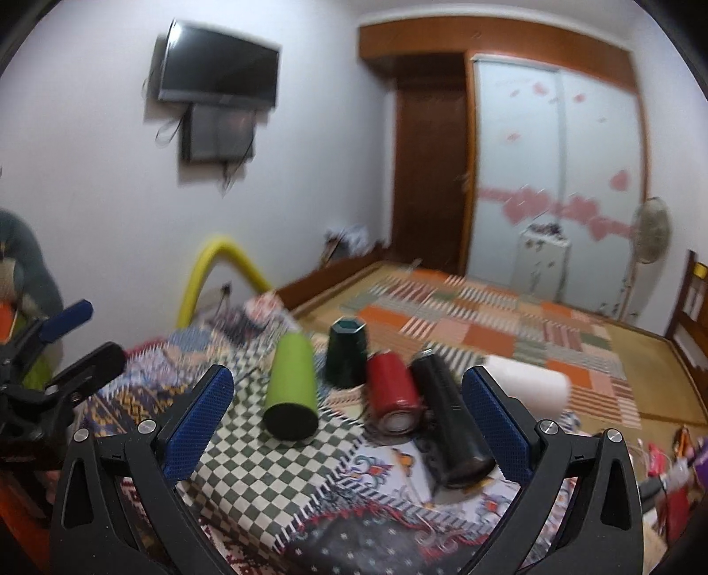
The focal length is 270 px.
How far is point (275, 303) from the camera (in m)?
0.878
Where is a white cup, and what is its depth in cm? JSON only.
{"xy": [529, 383], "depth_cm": 26.8}
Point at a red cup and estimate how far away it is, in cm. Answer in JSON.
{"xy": [393, 396], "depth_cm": 29.9}
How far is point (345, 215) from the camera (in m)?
2.332
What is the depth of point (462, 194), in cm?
242.6
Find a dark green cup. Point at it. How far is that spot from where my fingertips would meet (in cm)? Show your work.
Where the fingertips would meet: pixel (348, 369), depth: about 12.9 cm
Dark green cup: pixel (348, 357), depth: about 38.3 cm
Forward = object depth - fingertip depth = 38.3 - 12.9 = 25.4 cm
Right of the fingertips: about 0.2 cm
Down from the fingertips: about 5.4 cm
Straight-line distance = sqrt(forward^2 + right^2 + down^2) = sqrt(25.4^2 + 0.2^2 + 5.4^2) = 26.0 cm
